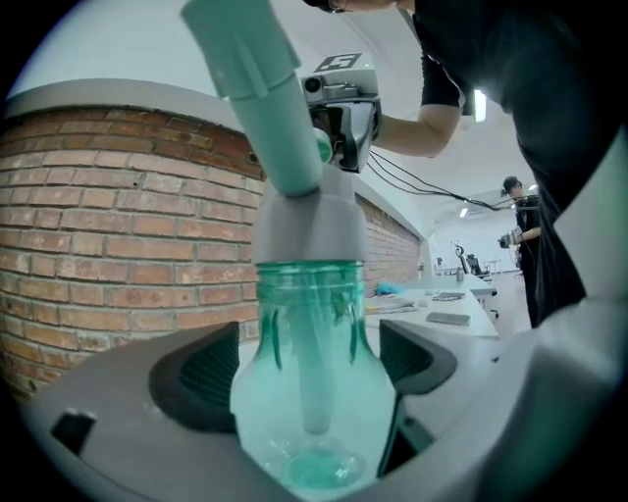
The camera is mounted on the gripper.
- In this picture, how far from the camera is the grey collar seen at column 306, row 226?
a) 2.2 inches
b) 0.6 inches
c) 1.1 inches
- a)
- Any idea how far the surface at column 406, row 225 is from the grey collar seen at column 306, row 226?
a) 152.6 inches
b) 75.5 inches
c) 18.5 inches
d) 37.3 inches
- b)
- Under 28 inches from the camera, the surface at column 371, row 204?
a) No
b) Yes
- a)
- Which object, the surface at column 403, row 261 or the surface at column 428, row 235, has more distance to the camera?
a) the surface at column 428, row 235
b) the surface at column 403, row 261
- a)
- Is the surface at column 402, row 316 nearer than 40 inches to the camera or not?
a) No
b) Yes
- b)
- I'd like to know the distance between the surface at column 428, row 235 and the surface at column 403, row 261.
a) 46.5 inches
b) 107.2 inches
c) 70.6 inches
- c)
